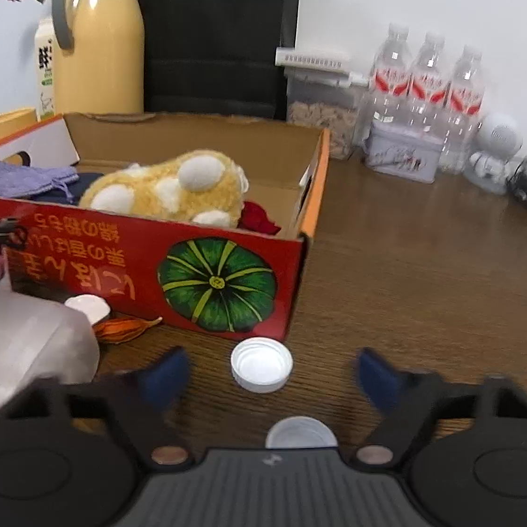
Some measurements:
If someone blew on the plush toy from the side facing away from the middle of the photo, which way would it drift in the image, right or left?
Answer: right
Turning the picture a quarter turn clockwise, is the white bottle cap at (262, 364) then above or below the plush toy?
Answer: below
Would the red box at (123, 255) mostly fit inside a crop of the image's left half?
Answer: yes
